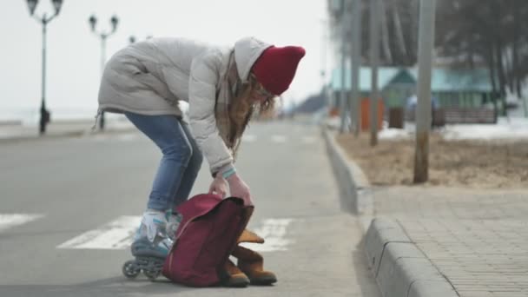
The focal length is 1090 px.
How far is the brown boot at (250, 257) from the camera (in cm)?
613.3
